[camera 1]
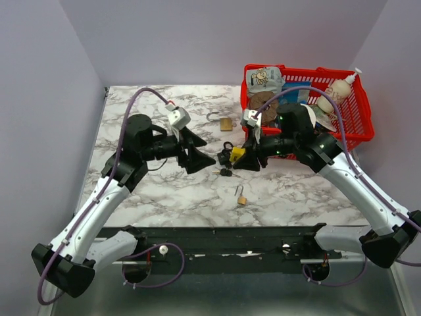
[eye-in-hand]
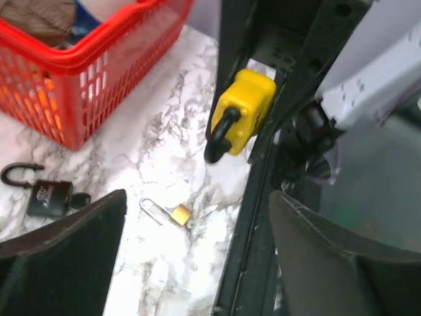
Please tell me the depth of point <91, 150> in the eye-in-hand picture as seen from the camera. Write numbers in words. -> forty-seven centimetres
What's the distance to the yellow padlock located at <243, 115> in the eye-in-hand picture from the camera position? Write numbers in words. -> seventeen centimetres
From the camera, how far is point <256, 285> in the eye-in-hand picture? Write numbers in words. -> forty-five centimetres
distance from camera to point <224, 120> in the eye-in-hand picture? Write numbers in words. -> sixteen centimetres
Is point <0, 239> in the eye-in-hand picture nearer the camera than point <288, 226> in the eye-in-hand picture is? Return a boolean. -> false
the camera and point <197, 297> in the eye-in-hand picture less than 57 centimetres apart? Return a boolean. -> true
